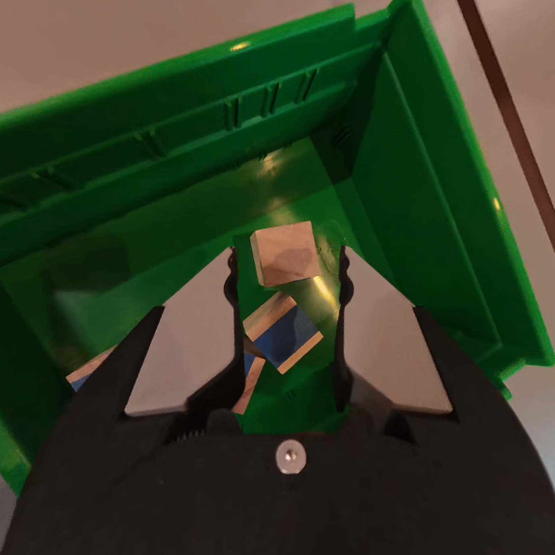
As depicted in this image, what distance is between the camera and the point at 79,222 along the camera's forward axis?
0.579 feet

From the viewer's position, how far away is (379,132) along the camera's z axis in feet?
0.56

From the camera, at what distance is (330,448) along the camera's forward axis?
0.166ft

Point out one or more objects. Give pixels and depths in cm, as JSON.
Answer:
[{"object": "plain-faced wooden cube", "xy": [284, 254], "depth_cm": 17.4}, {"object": "green bin", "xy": [418, 177], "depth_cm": 16.2}]

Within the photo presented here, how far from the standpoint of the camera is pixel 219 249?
20.8cm

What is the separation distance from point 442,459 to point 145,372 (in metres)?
0.07

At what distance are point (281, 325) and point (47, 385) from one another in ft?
0.51

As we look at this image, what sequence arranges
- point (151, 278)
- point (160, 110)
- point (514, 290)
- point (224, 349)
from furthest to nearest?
point (151, 278) > point (514, 290) > point (160, 110) > point (224, 349)

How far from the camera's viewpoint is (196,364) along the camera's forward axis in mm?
73

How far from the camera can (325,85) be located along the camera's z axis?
0.520 feet

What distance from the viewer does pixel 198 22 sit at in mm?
200

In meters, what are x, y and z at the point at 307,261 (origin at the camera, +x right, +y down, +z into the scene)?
(0.020, -0.011, 0.176)

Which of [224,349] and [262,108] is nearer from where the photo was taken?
[224,349]

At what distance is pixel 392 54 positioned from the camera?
0.14 m

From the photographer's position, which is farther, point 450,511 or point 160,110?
point 160,110

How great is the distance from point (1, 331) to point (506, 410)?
24.5 centimetres

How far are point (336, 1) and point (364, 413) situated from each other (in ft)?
1.01

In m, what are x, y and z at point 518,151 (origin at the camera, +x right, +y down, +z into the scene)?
(0.242, -0.127, 0.254)
